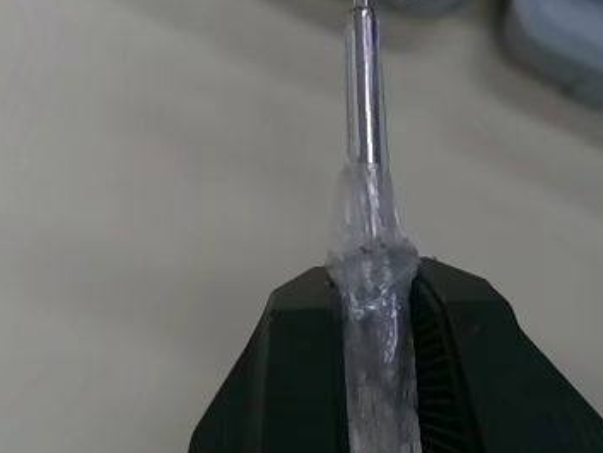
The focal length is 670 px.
depth from camera for pixel x=277, y=334
=> approx. 7.4cm
Need the closer of pixel x=508, y=96 and pixel x=433, y=308 to the camera.
=> pixel x=433, y=308
In three-dimensional space, how far apart are pixel x=277, y=334 and pixel x=433, y=308?
=> approx. 1.8cm
how far is it pixel x=484, y=291 to pixel x=330, y=284
=> approx. 2.1cm
Which is nearer in depth, pixel x=564, y=443 or pixel x=378, y=313?
=> pixel x=564, y=443
Pixel x=564, y=443 to pixel x=378, y=313, how far?
=> approx. 3.2cm
Depth reading at pixel x=484, y=291?
=> approx. 8.0cm
What's the depth to pixel x=330, y=284?
=> approx. 9.1cm
